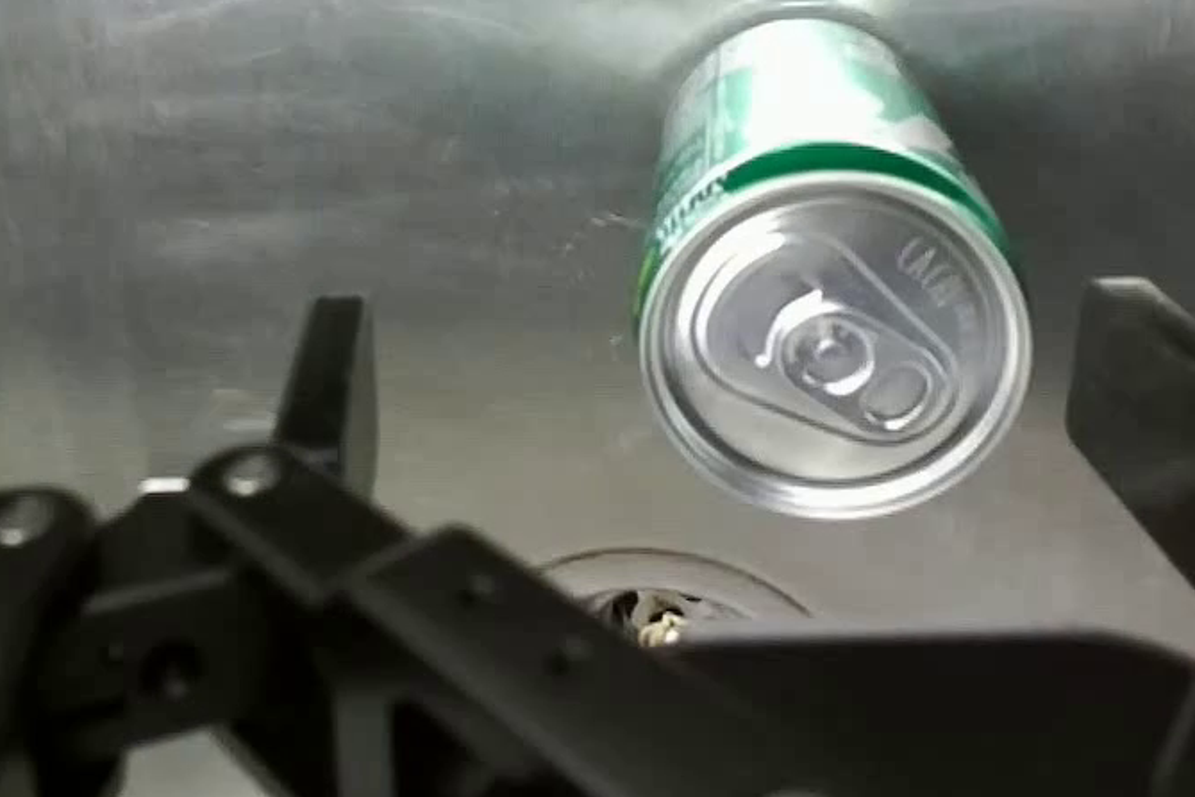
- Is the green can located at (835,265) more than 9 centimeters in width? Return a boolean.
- false
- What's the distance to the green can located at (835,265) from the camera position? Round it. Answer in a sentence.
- From where the picture was taken, the green can located at (835,265) is about 18 centimeters away.
